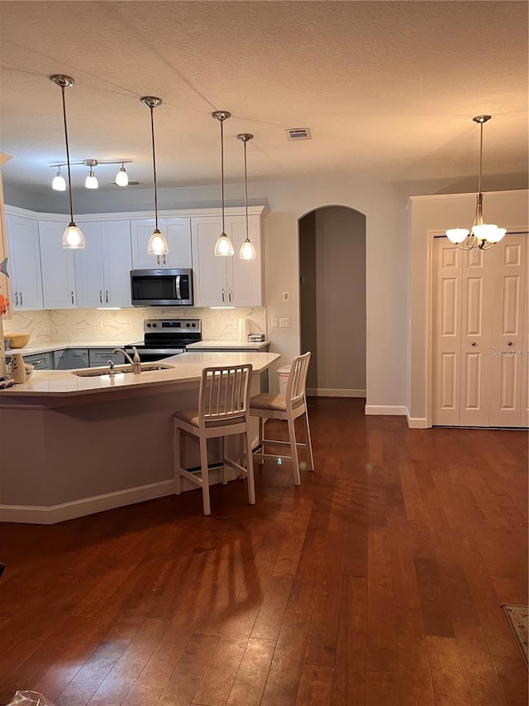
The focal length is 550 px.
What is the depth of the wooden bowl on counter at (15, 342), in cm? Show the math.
Edges: (4, 341), (29, 340)
Actual size ≈ 20.9 cm
Apparent size = √((29 - 4)² + (341 - 340)²) = 25 px
Depth = focal length · actual size / apparent size = 550 · 20.9 / 25 = 459.8 cm
